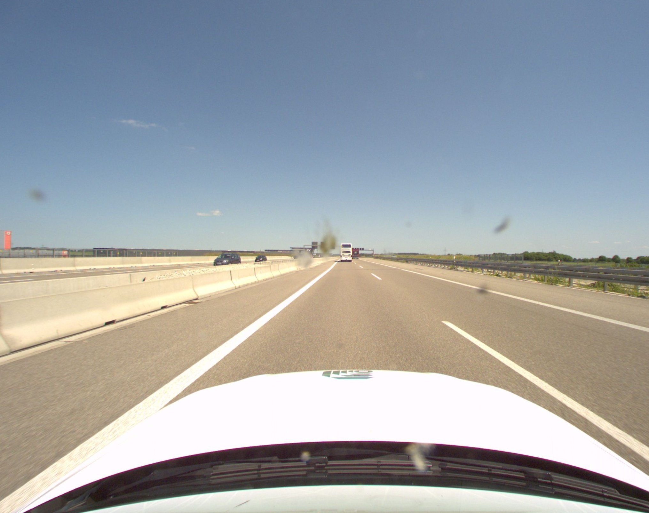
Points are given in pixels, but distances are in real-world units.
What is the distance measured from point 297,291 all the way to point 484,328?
8.36 meters

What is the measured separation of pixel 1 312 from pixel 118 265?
116ft

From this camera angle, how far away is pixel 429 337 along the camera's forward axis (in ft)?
18.5

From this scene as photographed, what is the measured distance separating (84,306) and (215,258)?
55.9 metres

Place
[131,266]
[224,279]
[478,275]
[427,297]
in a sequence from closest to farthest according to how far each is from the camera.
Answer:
[427,297] → [224,279] → [478,275] → [131,266]

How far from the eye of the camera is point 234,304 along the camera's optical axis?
1018cm

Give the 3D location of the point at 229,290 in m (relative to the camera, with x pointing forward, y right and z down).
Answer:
(13.97, -4.14, 1.46)

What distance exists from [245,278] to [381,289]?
23.6 feet

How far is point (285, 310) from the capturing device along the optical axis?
352 inches

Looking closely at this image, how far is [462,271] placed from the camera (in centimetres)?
2575

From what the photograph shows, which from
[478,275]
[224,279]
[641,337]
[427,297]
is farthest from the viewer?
[478,275]

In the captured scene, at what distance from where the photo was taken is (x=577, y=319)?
22.3ft

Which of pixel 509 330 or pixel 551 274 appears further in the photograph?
pixel 551 274

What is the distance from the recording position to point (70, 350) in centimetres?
541

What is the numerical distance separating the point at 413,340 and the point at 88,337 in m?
6.23

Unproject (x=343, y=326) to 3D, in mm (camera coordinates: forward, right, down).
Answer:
(6616, 429, 1467)

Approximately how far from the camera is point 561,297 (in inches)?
407

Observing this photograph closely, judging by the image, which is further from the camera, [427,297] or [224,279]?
[224,279]

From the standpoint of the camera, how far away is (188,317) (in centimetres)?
801

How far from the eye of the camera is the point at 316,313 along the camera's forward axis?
8.21 meters

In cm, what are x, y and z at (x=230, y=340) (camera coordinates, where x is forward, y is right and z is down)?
(577, -169, 151)

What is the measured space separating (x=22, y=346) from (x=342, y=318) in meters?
5.77

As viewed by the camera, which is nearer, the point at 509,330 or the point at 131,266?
the point at 509,330
